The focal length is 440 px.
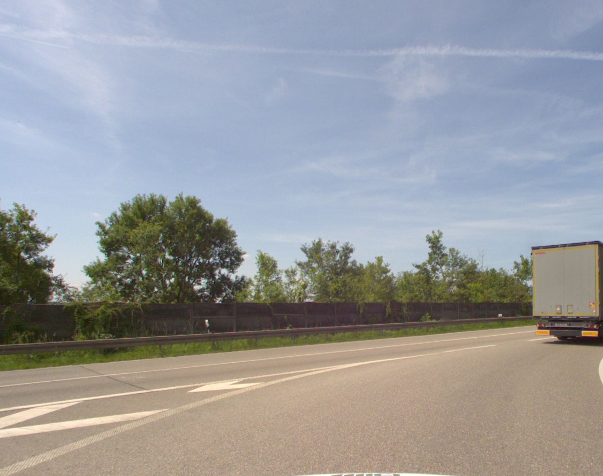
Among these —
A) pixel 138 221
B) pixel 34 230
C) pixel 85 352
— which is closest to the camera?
pixel 85 352

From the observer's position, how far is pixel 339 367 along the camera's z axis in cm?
1114

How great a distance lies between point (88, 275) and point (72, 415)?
24.0 meters

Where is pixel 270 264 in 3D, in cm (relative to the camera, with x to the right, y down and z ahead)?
(-173, 170, 2712)

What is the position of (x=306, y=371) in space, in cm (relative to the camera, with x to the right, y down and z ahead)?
(16, 327, 1061)

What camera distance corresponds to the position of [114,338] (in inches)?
677

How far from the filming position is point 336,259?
99.5 ft

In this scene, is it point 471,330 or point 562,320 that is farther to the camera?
point 471,330

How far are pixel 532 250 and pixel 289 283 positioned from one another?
14099 mm

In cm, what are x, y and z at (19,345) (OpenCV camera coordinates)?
(-925, 362, 1560)

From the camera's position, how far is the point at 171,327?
18.8 metres

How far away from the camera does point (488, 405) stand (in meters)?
6.33

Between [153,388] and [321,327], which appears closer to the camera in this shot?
[153,388]

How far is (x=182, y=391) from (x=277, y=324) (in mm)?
13316

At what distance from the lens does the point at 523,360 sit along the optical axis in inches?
455

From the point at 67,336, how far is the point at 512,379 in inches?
596

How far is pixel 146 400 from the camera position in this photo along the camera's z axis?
25.4 feet

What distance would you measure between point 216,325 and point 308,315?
16.8 ft

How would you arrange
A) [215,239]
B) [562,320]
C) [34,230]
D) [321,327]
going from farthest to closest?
[215,239] > [34,230] > [321,327] > [562,320]

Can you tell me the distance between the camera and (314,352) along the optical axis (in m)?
16.1

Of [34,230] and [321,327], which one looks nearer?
[321,327]

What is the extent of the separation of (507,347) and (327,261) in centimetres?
1729

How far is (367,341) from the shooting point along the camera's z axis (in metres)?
21.4
